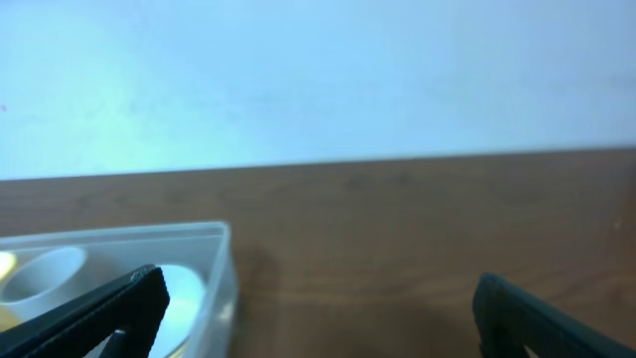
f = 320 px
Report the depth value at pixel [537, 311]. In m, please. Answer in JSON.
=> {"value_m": 0.069}
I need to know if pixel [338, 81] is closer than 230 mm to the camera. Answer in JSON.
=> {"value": false}
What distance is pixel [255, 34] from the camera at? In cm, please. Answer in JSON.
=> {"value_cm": 53.3}
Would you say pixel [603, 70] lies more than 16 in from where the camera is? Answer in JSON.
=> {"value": true}
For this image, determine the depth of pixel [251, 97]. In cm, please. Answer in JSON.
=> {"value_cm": 58.7}
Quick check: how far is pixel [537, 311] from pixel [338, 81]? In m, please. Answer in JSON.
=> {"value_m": 0.534}
